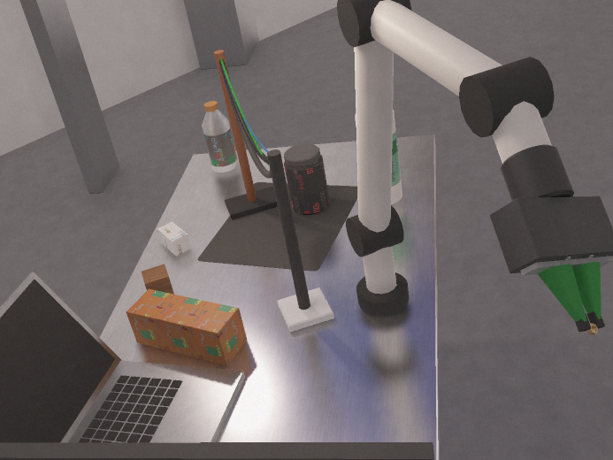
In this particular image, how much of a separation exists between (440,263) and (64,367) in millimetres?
1711

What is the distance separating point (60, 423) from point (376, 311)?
0.525 meters

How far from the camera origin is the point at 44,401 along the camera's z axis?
1151mm

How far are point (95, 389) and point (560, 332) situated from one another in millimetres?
1535

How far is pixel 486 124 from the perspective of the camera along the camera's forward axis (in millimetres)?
805

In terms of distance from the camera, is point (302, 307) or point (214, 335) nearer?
point (214, 335)

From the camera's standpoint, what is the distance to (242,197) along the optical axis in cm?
167.8

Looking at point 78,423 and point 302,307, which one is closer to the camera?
point 78,423

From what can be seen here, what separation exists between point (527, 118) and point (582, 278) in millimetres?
167

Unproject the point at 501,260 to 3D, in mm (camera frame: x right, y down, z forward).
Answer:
(659, 103, 2651)

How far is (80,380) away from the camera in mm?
1214

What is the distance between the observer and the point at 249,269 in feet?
4.847

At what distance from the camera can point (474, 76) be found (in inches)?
31.47

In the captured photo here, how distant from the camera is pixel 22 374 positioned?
114.1cm

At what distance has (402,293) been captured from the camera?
50.92 inches

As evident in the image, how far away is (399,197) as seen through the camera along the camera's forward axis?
1.596 m

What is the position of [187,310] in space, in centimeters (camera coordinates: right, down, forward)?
(-19.5, 13.3, 128.2)

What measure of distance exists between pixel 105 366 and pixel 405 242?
0.586 metres

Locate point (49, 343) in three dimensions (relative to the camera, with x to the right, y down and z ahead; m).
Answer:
(-0.396, 0.175, 1.199)

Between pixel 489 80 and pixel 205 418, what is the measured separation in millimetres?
652
